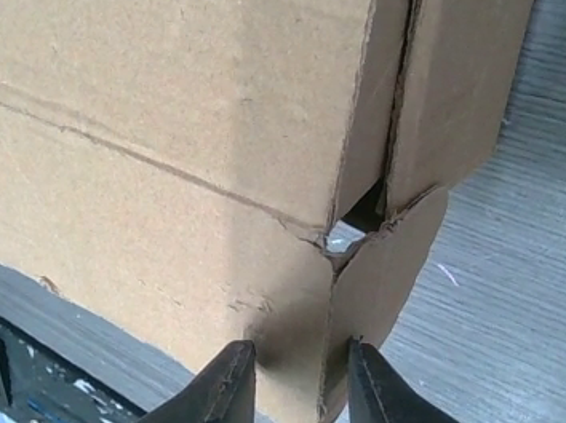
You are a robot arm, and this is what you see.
- What direction, left or right, puts the gripper in line with the box seen at (133, 86)?
[a] left [b] right
- a
- How much further along its pointing direction must the tool tip go to reach the level of the box seen at (133, 86)?
[a] 3.4 cm [b] 1.2 cm [c] 2.0 cm
- a
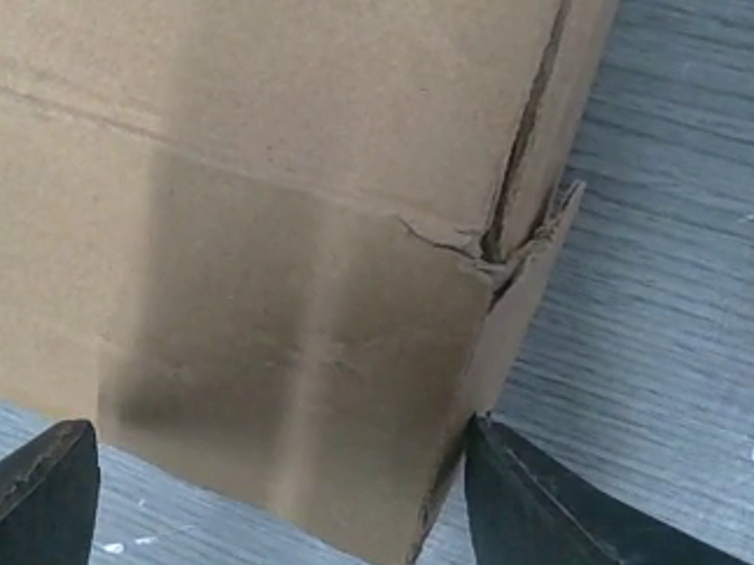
- What direction, left or right, puts the gripper in line with the box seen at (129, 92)?
[a] right [b] left
- b
- How much further along its pointing direction must the tool tip go to reach the level of the box?
[a] 2.7 cm [b] 4.4 cm [c] 1.7 cm
- b
